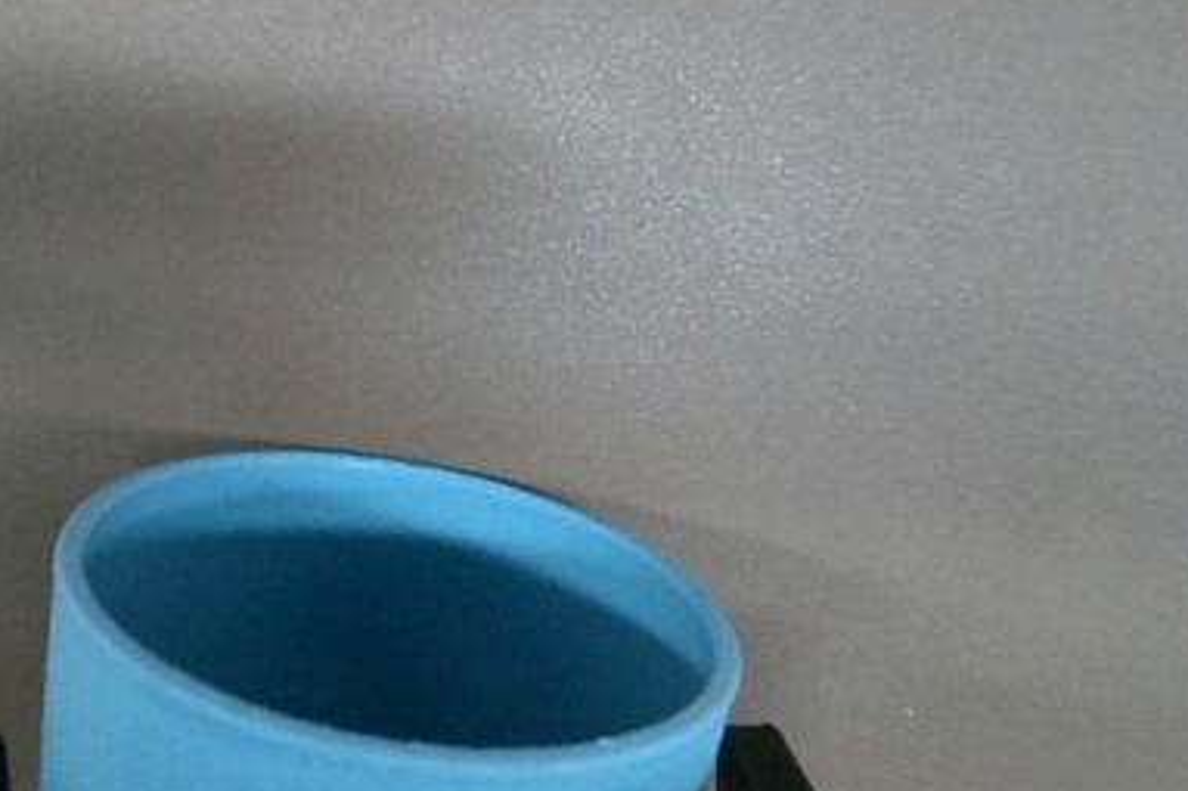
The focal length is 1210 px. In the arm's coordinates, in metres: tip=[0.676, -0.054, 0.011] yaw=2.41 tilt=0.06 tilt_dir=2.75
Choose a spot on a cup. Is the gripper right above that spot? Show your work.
Cup: at (379, 780)
Where the gripper would land: (366, 751)
Error right in the image ≈ 0.001 m
Error up in the image ≈ 0.021 m, after correcting for the viewing angle (in raw pixels, the point is below the landing spot)
Image right, in the arm's axes = (cos(yaw), sin(yaw)) = (cos(2.41), sin(2.41)) = (-0.744, 0.668)
Image up, in the arm's axes = (-sin(yaw), cos(yaw)) = (-0.668, -0.744)
Move = error right × image right + error up × image up = 0.001 × (-0.744, 0.668) + 0.021 × (-0.668, -0.744) = (-0.015, -0.015) m
New position = tip + move = (0.676, -0.054) + (-0.015, -0.015) = (0.661, -0.069) m
Length of the move = √((-0.015)² + (-0.015)²) = 0.021 m
Lined up (within 0.02 m)? 0.021 ≥ 0.02, so no
